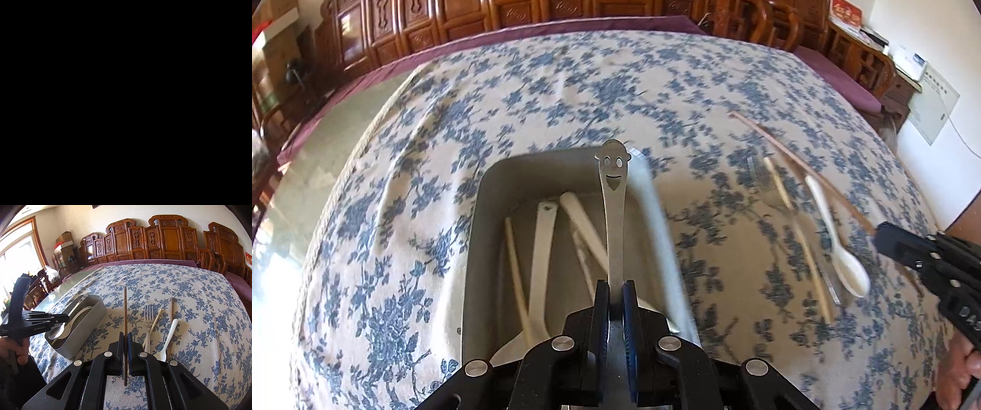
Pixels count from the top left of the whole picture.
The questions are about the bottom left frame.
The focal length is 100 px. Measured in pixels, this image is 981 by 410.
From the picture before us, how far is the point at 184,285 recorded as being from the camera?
13.17 inches

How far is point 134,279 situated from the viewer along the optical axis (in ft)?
1.462

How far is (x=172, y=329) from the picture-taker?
0.200 m

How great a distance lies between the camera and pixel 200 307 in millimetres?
232

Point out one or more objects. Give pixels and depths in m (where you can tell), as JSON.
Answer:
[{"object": "white spoon", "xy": [171, 332], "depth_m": 0.196}, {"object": "brown chopstick", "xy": [125, 306]}, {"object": "spoon bowl", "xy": [56, 331]}, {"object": "blue floral cloth", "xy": [196, 299], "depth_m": 0.260}, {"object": "pale chopstick", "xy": [155, 320], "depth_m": 0.239}]

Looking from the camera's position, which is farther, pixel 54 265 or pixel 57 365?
pixel 54 265

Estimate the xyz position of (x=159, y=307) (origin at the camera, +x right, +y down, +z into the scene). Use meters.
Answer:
(0.100, -0.013, 0.278)

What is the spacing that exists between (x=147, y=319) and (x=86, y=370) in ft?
0.694

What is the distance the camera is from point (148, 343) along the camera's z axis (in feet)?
0.657

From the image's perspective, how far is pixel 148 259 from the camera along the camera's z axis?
1.131m

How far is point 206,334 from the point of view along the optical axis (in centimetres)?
17.0

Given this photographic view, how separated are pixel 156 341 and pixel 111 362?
152mm

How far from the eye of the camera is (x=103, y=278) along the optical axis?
0.558m

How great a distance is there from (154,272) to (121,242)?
1.078 m

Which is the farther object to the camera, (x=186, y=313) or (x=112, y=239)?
(x=112, y=239)

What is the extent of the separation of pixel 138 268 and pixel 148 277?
0.167 m

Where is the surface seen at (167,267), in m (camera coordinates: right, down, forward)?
(0.256, -0.268, 0.505)

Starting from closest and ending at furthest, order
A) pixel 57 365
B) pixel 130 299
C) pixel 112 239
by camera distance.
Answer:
pixel 57 365 → pixel 130 299 → pixel 112 239
